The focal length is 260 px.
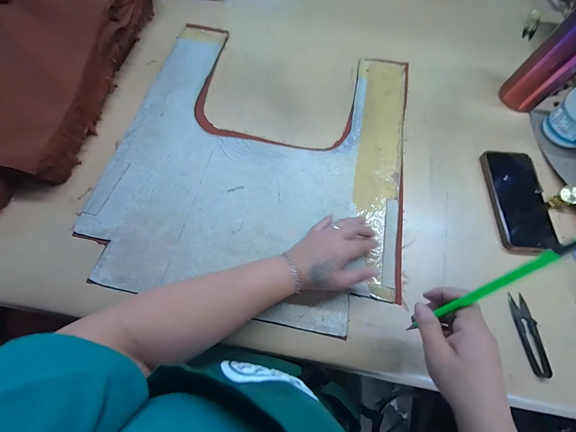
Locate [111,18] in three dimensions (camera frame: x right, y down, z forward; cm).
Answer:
(-31.4, -35.3, 46.0)

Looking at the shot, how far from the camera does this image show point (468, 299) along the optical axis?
0.756 ft

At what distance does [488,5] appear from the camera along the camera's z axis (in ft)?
1.947

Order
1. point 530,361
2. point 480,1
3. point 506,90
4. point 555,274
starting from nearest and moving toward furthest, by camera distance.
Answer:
point 530,361, point 555,274, point 506,90, point 480,1

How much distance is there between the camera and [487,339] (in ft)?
0.707

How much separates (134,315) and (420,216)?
38.7 centimetres

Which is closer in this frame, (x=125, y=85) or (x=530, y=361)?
(x=530, y=361)

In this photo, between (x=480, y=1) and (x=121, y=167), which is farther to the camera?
(x=480, y=1)

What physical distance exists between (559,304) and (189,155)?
1.883ft

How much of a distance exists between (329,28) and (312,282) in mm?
530

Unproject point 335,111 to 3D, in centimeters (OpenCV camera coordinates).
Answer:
(8.7, -19.2, 47.2)

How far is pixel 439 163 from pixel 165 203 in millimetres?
448

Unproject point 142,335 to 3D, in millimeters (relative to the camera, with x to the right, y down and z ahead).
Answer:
(-125, 103, 221)

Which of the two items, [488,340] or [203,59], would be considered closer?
[488,340]

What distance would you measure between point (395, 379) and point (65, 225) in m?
0.504

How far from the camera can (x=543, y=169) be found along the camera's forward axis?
425 mm

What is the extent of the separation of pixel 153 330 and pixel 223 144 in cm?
30.1

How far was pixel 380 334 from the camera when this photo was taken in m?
0.329

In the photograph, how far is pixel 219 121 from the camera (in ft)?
1.496

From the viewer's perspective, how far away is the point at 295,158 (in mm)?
427

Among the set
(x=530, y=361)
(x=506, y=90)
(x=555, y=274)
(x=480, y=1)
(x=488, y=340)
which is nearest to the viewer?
(x=488, y=340)

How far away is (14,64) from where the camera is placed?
48.5 cm

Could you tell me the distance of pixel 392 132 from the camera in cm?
45.4
